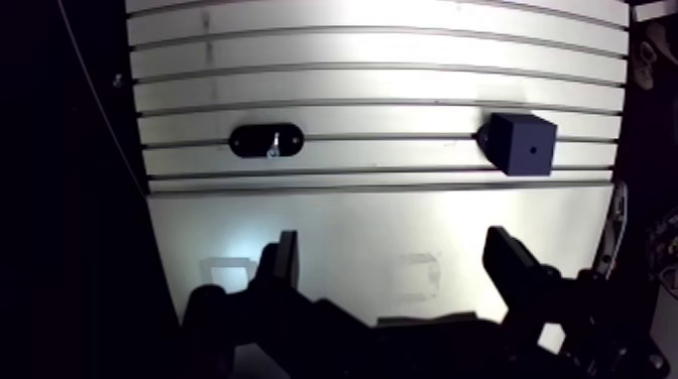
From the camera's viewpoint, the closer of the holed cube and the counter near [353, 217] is the holed cube.
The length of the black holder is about 105 mm.
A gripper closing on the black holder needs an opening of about 44 mm.
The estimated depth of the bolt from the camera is 496 mm.
